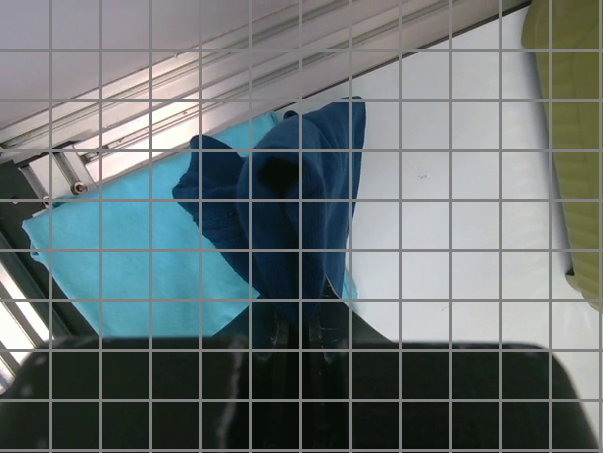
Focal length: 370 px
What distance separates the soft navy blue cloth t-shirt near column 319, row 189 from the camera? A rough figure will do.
11 centimetres

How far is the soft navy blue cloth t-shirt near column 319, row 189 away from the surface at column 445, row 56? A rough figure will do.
28 centimetres

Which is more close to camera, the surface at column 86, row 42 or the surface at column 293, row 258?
the surface at column 293, row 258

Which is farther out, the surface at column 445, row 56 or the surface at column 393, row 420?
the surface at column 445, row 56

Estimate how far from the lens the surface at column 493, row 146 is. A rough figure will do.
34 centimetres

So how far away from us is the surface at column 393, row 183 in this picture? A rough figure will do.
34 centimetres

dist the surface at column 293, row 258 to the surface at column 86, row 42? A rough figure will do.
30 centimetres

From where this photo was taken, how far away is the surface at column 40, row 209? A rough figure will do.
32 centimetres

